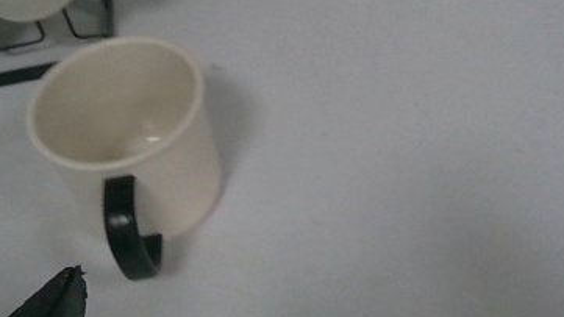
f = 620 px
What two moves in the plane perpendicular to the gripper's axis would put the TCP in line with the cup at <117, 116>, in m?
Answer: 0.102 m to the left / 0.121 m down
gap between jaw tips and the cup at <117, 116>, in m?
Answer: about 0.315 m
